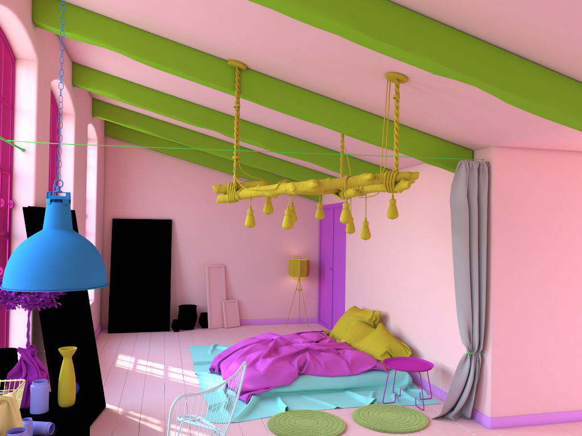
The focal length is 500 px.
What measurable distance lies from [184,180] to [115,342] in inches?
136

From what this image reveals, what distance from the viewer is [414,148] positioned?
5387 millimetres

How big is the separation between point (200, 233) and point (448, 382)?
6.06m

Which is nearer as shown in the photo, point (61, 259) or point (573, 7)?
point (61, 259)

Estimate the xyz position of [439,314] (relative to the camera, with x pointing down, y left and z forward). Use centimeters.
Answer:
(112, -183, 620)

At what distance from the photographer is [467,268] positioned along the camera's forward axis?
525 cm

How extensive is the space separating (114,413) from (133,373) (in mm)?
1513

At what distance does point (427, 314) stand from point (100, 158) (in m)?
6.48

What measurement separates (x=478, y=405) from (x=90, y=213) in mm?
6952

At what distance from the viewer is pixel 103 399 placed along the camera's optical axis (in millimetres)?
5583

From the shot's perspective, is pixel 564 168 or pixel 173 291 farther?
pixel 173 291

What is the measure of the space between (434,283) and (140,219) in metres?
6.18

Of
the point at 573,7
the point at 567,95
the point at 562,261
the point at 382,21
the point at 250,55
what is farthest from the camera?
the point at 562,261

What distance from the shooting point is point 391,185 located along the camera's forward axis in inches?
164

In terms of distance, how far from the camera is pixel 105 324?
9.97 metres

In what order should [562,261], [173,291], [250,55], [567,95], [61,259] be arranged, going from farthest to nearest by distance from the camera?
[173,291], [562,261], [250,55], [567,95], [61,259]

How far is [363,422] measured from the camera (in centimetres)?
525

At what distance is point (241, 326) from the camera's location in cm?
1054

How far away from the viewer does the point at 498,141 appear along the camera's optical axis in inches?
200

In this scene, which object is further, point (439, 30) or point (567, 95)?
point (567, 95)

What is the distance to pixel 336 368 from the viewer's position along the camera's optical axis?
642 centimetres

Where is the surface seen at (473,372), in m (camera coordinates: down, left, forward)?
(1.56, -1.91, 5.29)

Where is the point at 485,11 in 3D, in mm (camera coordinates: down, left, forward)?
(-1256, -1145, 2972)
